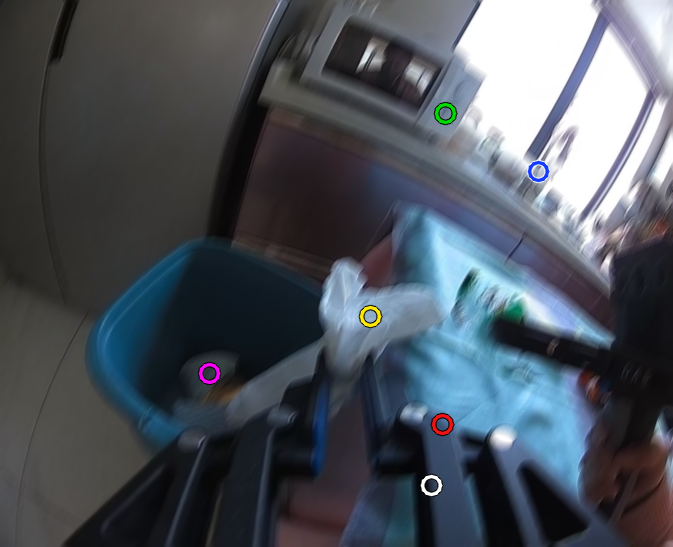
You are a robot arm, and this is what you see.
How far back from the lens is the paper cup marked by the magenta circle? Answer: Approximately 32.7cm.
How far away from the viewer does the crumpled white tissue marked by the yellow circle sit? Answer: Approximately 12.7cm.
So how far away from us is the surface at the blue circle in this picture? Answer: Approximately 103.7cm.
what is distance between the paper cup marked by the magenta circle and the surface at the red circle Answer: Approximately 33.0cm.
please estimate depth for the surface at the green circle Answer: Approximately 68.0cm.
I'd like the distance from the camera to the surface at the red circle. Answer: Approximately 7.0cm.
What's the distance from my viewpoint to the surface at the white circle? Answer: Approximately 4.9cm.
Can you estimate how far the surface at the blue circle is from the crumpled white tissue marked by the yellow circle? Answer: Approximately 136.8cm.
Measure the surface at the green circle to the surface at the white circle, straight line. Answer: Approximately 84.7cm.
